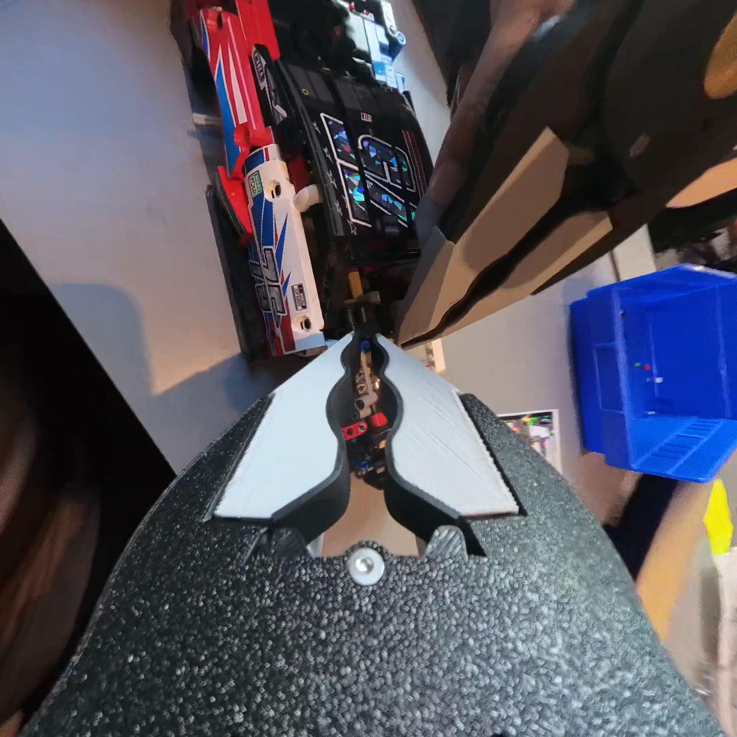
Tell me the distance from the viewpoint to the point at <514, 422>.
~0.312 metres.
I'm trying to tell which is farther from the camera, the point at <158, 710> or the point at <724, 710>.
The point at <724, 710>.
Estimate depth: the point at <647, 128>.
~0.095 metres.
Find the real distance, not the image one, between the point at <133, 63> and the point at <720, 133>.
~0.252 metres.
Give the depth of the point at <720, 133> relative to the camera.
~0.102 metres.
Which is more close to camera, the point at <504, 516> or the point at <133, 63>?
The point at <504, 516>.
